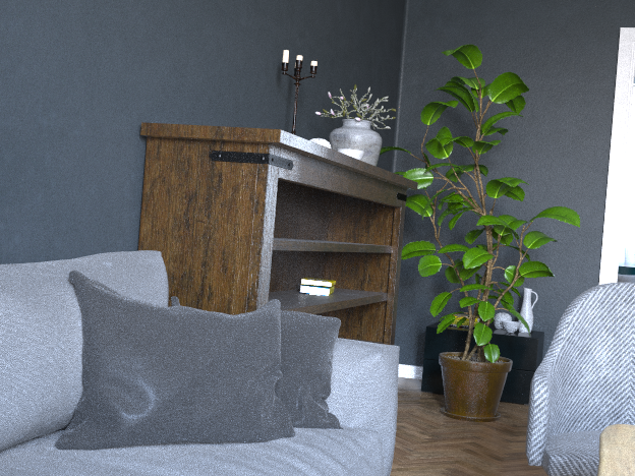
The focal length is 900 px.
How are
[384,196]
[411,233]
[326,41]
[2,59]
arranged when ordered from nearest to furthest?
[2,59] → [384,196] → [326,41] → [411,233]

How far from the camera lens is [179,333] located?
1887 mm

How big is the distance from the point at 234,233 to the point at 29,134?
2.21 feet

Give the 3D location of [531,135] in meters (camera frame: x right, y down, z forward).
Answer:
(1.34, -0.64, 5.58)

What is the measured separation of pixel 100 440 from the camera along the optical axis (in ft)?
5.79

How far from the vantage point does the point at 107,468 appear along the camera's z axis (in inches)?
66.2

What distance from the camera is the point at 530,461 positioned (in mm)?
2160

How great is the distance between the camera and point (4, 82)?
220 centimetres

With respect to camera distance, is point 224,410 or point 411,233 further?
point 411,233

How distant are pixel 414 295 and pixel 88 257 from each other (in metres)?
3.76

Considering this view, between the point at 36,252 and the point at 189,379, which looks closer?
the point at 189,379

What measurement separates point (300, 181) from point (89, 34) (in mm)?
813

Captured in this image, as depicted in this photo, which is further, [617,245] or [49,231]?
[617,245]

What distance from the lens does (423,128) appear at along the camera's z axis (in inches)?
228

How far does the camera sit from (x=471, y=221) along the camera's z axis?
5.69 meters

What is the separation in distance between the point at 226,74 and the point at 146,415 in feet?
6.05

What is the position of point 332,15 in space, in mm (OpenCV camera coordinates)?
(75, -1097, 4465)

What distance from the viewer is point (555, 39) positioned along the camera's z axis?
18.2 feet

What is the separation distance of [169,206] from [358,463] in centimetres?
111

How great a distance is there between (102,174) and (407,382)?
3.33m

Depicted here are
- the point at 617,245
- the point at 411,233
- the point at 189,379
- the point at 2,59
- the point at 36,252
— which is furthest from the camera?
the point at 411,233

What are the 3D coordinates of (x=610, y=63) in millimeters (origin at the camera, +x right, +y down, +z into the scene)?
(1793, -1071, 5441)

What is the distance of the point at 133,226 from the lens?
282cm
